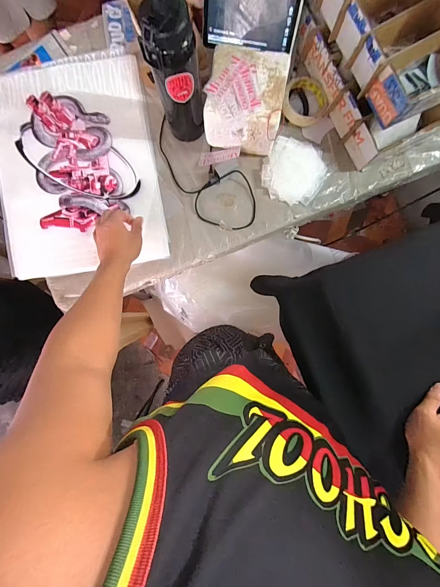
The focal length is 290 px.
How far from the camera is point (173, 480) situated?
163mm

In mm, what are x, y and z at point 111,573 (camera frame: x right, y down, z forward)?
(-48, 124, 126)

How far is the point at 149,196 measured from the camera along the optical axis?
620mm

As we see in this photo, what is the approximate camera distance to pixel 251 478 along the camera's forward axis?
17.8 cm

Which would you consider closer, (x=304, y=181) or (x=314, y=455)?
(x=314, y=455)

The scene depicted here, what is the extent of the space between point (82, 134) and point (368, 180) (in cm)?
62.7

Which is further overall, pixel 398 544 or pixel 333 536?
pixel 398 544

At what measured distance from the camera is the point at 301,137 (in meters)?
0.619

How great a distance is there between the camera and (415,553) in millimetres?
204

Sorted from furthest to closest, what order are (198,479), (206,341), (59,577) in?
(206,341) > (198,479) > (59,577)

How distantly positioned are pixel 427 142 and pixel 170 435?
2.511ft

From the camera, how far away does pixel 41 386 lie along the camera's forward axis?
0.949 feet

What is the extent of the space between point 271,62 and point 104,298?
0.505m

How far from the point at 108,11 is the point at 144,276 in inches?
23.39

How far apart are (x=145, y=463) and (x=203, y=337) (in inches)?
15.62

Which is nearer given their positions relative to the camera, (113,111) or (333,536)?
(333,536)

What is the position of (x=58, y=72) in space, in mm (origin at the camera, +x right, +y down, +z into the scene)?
(-357, -487, 628)

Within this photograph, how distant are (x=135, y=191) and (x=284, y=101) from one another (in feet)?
1.201

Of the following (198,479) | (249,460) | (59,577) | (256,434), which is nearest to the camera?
(59,577)

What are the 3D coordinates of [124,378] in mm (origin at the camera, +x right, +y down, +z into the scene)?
(-447, 395, 1331)

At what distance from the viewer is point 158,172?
624 millimetres

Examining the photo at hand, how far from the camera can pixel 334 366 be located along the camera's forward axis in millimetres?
476

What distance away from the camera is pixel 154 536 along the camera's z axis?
0.452 feet
